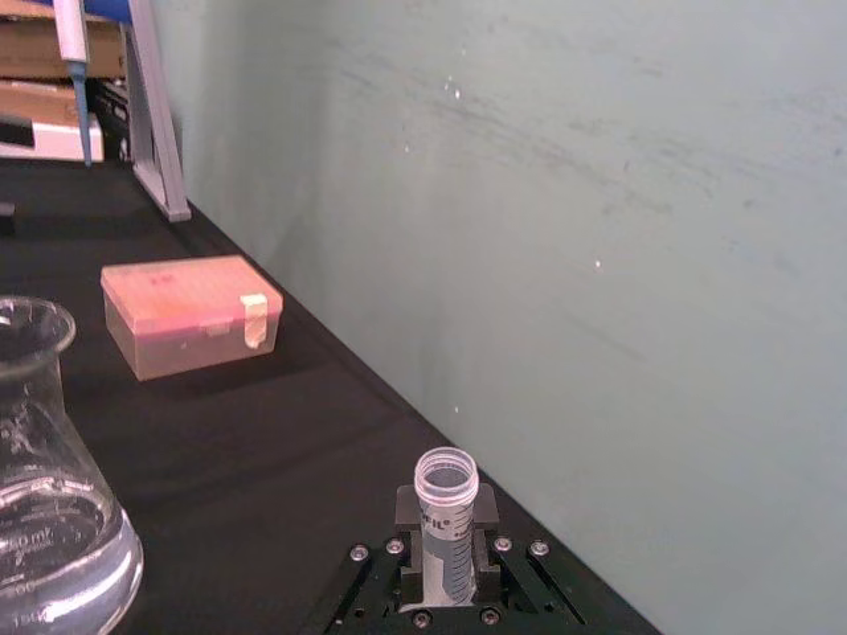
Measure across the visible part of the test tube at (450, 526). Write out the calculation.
Physical span ≈ 1.4 cm
Endpoints: (421, 526), (471, 526)
Span in the image = 471 - 421 = 50 px
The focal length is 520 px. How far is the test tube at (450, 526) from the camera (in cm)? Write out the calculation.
Distance from the camera = focal length · physical span / span in the image = 520 · 1.4 / 50 = 14.6 cm
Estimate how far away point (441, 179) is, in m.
0.83
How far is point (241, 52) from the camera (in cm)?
118.6
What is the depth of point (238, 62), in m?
1.21
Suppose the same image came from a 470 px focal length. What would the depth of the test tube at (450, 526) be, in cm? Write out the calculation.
Distance from the camera = focal length · physical span / span in the image = 470 · 1.4 / 50 = 13.2 cm
